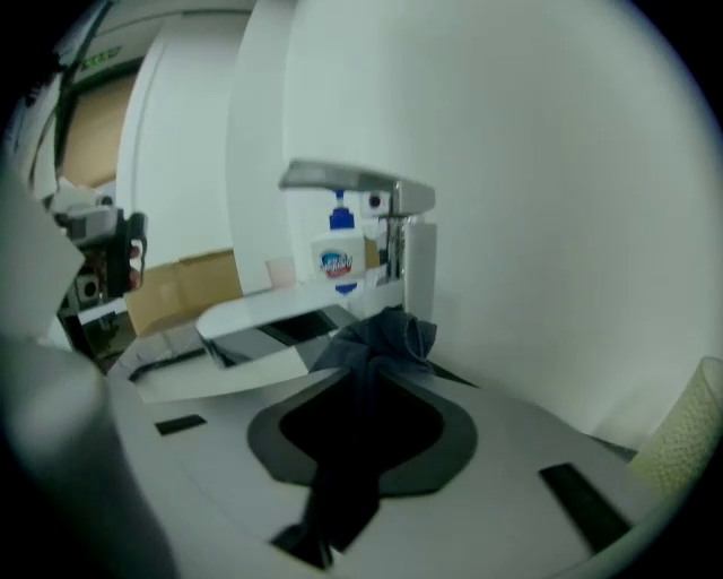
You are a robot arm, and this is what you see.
### How much farther off is the point at (260, 249) than the point at (399, 146)?
Options: 69 cm | 130 cm | 37 cm
37 cm

### The point at (456, 377) is how far from the camera?
Options: 16 cm | 8 cm | 30 cm
16 cm

### The point at (456, 377) and the point at (505, 369): distance?
Options: 8 cm | 5 cm
5 cm

### Roughly how far is the point at (294, 227) from the point at (433, 242) in the actual scene?
Options: 148 cm | 88 cm | 53 cm
53 cm

